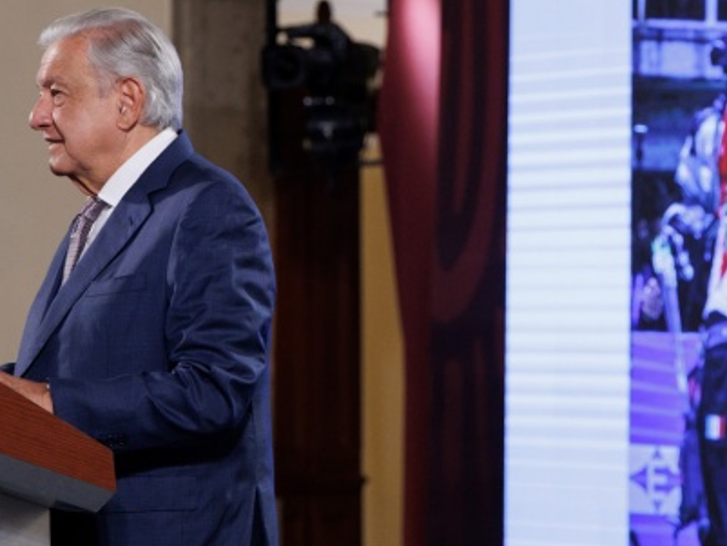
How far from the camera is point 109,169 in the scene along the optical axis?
215 inches

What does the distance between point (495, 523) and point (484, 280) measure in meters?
0.52

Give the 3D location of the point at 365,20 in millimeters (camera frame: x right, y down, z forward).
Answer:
(12, -1705, 26639)

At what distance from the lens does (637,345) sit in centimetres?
770

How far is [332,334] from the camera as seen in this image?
45.6 feet

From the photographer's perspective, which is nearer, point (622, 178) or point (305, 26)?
point (622, 178)

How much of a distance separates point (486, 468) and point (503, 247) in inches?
18.6

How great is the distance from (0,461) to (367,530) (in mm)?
11583

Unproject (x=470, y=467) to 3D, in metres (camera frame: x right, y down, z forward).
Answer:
(0.23, 0.42, 8.44)

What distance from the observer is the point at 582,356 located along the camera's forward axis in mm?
7870

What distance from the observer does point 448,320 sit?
8.52m

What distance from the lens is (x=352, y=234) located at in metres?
13.8

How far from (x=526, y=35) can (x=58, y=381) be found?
333 centimetres

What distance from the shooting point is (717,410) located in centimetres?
751

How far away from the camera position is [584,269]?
7.86 metres

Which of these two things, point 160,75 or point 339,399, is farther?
point 339,399

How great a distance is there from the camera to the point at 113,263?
533 cm

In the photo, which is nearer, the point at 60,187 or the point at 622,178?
the point at 622,178

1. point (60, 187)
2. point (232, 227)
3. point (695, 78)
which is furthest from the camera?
point (60, 187)

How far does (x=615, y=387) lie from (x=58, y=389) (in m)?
3.01

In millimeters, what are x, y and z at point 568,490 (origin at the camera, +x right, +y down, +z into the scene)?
(410, 435, 7881)

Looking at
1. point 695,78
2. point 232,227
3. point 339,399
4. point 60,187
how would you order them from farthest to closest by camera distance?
point 339,399 → point 60,187 → point 695,78 → point 232,227

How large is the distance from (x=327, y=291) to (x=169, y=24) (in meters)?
2.63
